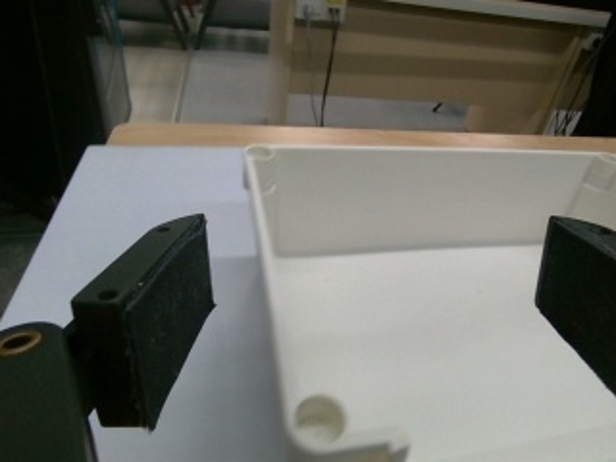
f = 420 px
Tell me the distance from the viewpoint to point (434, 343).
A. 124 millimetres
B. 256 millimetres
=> B. 256 millimetres
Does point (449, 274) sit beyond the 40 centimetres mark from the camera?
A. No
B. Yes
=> A. No
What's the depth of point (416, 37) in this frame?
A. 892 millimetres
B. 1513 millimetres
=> B. 1513 millimetres
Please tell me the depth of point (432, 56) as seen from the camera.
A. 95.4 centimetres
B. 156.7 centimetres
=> B. 156.7 centimetres
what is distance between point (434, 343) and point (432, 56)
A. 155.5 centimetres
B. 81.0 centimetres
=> A. 155.5 centimetres
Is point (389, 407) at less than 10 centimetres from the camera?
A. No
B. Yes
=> A. No
